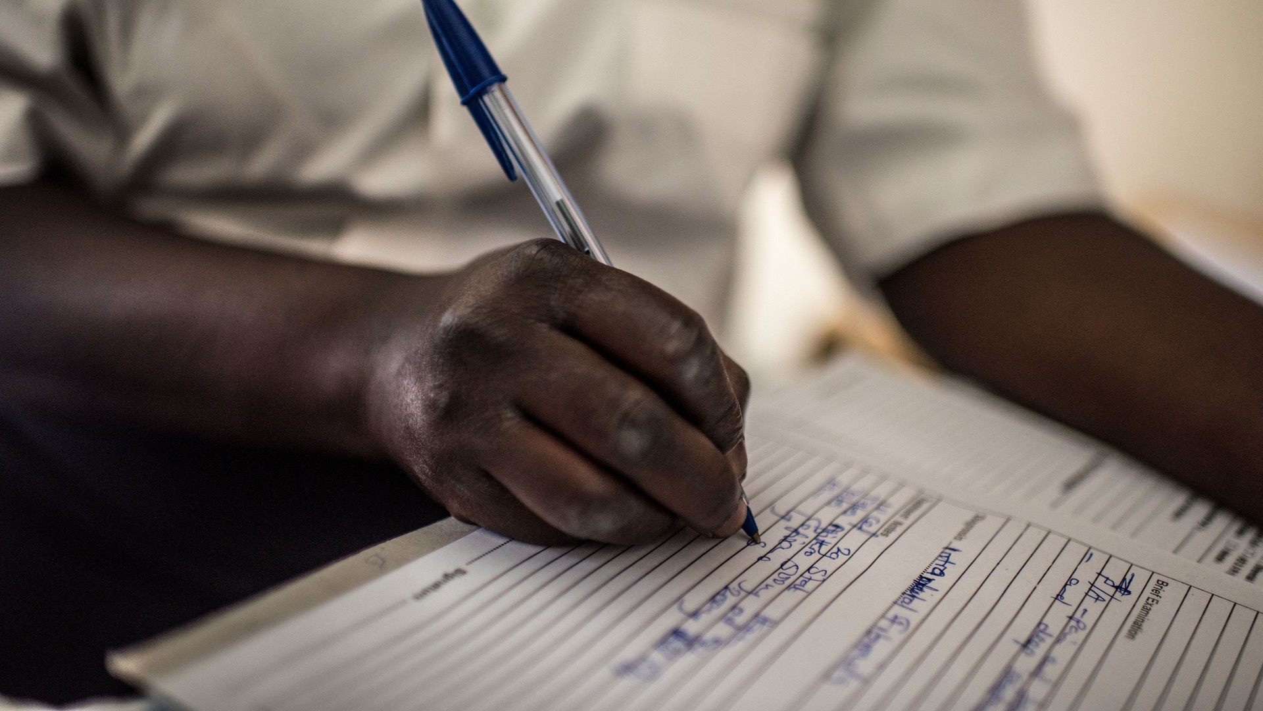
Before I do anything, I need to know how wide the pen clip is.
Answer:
0.4 centimetres
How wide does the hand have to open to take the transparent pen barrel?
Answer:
0.8 centimetres
